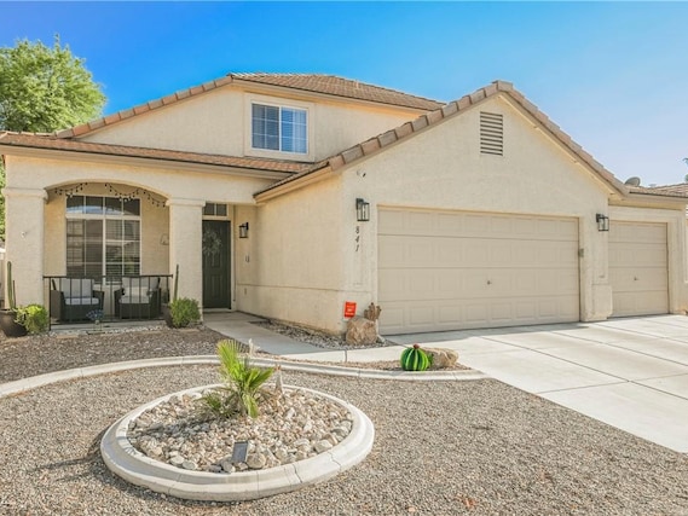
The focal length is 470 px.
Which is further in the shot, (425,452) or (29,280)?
(29,280)

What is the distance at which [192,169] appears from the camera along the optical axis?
1092cm

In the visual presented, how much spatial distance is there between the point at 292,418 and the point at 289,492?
1070 mm

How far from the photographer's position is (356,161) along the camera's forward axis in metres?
8.94

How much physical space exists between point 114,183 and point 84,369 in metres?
5.92

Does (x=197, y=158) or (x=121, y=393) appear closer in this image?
(x=121, y=393)

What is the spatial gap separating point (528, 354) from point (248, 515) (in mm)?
6268

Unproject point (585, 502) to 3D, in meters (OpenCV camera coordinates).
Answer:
(1.71, 1.73, 3.39)

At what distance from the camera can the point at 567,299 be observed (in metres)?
11.6

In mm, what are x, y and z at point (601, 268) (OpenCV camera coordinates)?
(6370, 268, 11835)

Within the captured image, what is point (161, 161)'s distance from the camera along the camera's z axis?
34.5ft

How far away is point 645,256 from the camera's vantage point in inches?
518

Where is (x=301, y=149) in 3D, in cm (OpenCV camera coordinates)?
(-121, -310, 1329)

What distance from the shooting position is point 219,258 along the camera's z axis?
45.0 feet

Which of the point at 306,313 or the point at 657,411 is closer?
the point at 657,411

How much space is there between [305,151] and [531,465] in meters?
10.9

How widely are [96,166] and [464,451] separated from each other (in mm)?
9824

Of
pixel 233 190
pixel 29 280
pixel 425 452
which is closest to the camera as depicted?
pixel 425 452

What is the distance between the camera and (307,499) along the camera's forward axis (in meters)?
3.27

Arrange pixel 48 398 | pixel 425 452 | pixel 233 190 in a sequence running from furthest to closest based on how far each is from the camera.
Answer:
pixel 233 190 → pixel 48 398 → pixel 425 452

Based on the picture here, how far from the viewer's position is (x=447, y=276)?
403 inches

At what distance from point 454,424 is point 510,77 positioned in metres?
8.67

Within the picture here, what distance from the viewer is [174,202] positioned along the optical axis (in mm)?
10858
